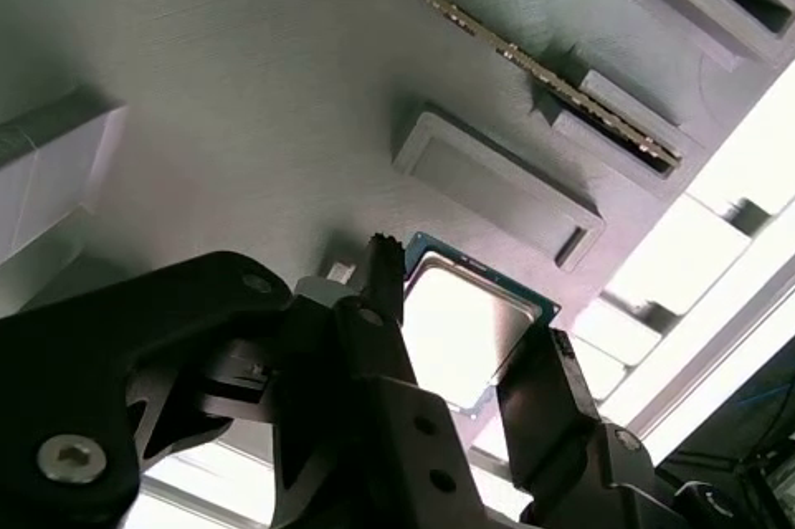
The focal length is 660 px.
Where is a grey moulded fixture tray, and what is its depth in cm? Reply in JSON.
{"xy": [447, 156], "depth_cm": 16.8}
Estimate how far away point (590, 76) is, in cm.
14.4
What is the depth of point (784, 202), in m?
0.191
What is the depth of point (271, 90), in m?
0.169
